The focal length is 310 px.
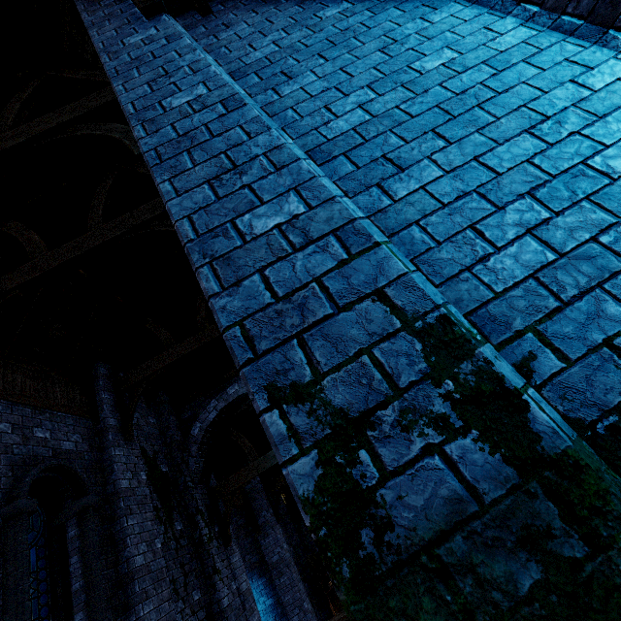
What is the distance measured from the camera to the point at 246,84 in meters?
2.77

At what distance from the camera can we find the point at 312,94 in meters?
2.52

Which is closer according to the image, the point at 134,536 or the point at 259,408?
the point at 259,408

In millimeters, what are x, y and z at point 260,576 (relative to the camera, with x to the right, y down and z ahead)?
(-2117, 11286, 13156)

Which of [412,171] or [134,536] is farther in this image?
[134,536]

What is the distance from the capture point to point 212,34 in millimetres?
3441

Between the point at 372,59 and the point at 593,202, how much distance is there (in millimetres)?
2089

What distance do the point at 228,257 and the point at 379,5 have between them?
3408mm

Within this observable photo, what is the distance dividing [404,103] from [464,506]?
8.18 ft

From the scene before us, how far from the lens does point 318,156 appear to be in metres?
2.13

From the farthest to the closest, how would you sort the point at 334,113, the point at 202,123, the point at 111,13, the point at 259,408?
the point at 111,13 > the point at 334,113 > the point at 202,123 > the point at 259,408

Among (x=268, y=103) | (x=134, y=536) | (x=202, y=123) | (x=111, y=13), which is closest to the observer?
(x=202, y=123)

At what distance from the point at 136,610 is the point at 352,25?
918 cm

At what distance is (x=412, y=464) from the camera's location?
36.5 inches

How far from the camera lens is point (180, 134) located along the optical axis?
2.02 meters

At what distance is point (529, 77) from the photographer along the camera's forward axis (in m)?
2.16

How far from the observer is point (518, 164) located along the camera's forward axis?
180 cm

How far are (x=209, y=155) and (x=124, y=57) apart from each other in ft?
6.40

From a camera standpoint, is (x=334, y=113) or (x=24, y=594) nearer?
(x=334, y=113)

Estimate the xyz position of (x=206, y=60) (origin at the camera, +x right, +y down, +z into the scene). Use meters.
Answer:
(-0.83, -1.99, 2.48)

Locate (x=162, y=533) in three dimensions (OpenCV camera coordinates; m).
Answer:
(-3.56, 5.36, 7.48)

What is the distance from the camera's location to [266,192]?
1.61 m

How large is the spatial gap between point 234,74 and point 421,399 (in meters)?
3.32
